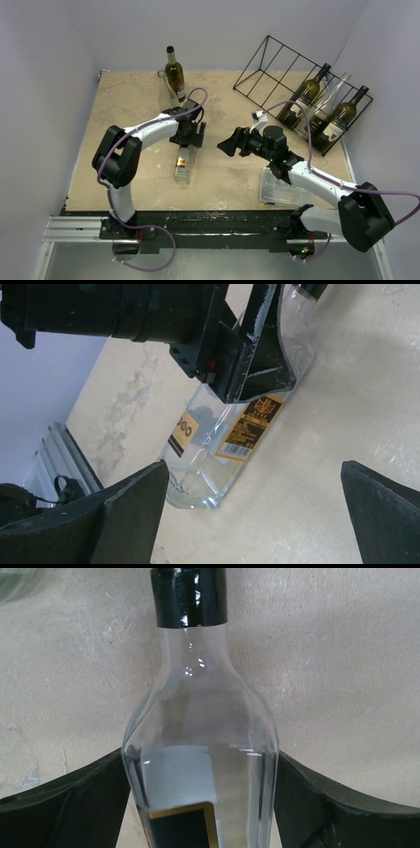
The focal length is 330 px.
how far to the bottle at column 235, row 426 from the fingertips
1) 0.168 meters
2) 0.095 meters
1

